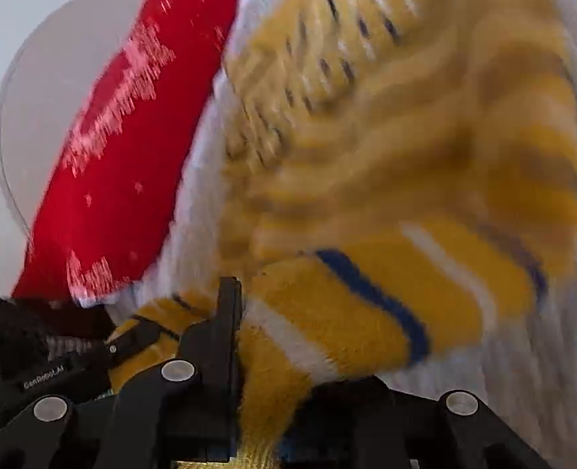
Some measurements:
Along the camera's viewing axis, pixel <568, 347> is 12 cm out.
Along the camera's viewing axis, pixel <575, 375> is 11 cm out.
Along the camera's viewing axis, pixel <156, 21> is 73 cm out.
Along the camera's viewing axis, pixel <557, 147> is 12 cm out.
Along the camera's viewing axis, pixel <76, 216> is 68 cm out.
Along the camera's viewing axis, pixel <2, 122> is 133 cm out.
